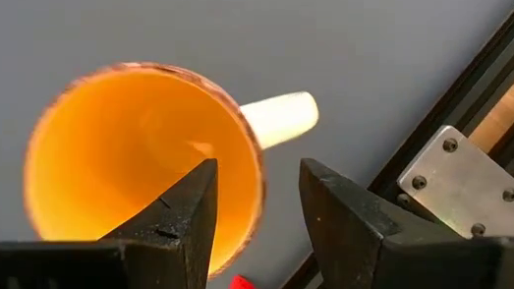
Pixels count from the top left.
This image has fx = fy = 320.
The TCP reaches the mug at (x=96, y=178) after a tool-frame translation of seventy-four millimetres left, sixteen millimetres down and twenty-seven millimetres forward.
